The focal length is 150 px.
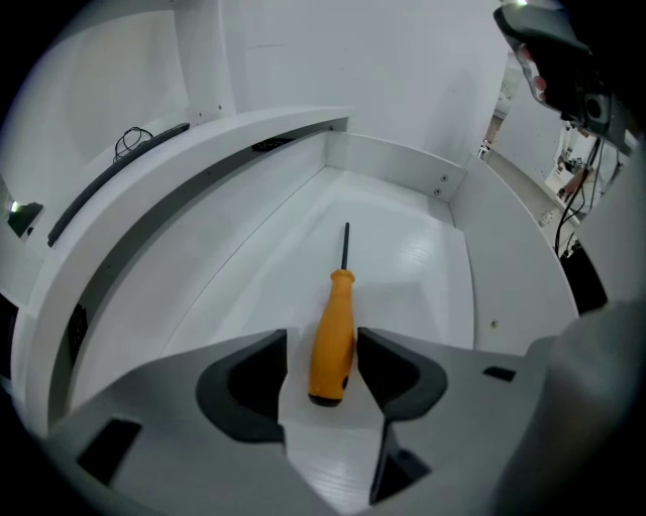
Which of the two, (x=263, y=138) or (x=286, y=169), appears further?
(x=286, y=169)

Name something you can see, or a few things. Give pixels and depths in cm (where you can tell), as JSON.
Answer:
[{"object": "open white drawer", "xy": [415, 251], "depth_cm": 16.7}, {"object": "orange-handled screwdriver", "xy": [333, 337]}]

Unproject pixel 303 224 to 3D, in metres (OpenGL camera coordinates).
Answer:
(-0.026, 0.045, -0.190)

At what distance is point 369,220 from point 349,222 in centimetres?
3.0

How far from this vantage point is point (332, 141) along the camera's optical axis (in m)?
0.27

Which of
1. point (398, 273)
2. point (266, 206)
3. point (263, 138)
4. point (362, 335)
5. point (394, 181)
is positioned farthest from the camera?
point (394, 181)

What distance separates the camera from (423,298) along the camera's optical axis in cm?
13.1

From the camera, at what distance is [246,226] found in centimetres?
17.2

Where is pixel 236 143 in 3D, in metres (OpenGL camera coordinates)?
(-0.066, 0.089, -0.090)

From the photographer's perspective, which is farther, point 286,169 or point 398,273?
point 286,169

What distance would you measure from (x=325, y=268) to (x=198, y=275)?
0.431 feet

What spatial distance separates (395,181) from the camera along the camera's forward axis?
0.27m

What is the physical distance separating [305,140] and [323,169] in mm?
89

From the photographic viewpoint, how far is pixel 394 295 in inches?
5.26

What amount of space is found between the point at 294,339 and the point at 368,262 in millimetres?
103

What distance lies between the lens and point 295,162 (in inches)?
8.32

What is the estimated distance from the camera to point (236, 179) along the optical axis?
0.14 metres

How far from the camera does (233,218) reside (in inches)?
5.90
